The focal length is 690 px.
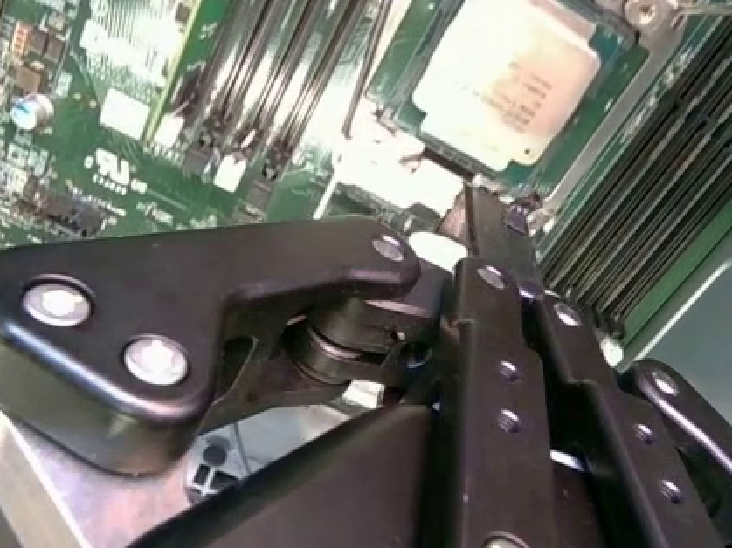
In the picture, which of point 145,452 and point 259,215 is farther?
point 259,215

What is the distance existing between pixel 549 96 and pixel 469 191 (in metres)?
0.053

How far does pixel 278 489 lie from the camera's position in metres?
0.068

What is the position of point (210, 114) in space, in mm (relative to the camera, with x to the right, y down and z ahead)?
(-46, -48, 210)

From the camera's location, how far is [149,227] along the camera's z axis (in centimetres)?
24.1

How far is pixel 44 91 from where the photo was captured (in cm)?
22.0

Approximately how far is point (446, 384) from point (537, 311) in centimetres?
3.8

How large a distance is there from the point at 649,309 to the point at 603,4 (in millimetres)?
104

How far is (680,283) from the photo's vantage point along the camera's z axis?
22.8 centimetres

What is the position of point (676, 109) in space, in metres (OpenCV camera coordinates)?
(0.091, -0.049, 0.196)

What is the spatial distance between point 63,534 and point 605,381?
7.7cm

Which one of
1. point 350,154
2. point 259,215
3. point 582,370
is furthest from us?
point 259,215

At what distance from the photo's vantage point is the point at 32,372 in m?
0.067

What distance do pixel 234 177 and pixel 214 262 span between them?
12.1 centimetres

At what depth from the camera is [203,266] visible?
89 mm

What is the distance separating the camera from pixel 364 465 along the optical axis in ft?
0.246

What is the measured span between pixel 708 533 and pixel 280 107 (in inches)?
6.62

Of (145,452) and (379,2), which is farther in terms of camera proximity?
(379,2)

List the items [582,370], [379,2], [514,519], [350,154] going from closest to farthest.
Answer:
[514,519]
[582,370]
[379,2]
[350,154]

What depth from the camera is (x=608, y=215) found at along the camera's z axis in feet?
0.708

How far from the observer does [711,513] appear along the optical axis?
10.1 cm

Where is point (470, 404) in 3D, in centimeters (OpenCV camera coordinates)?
(1.3, 1.5, 8.2)
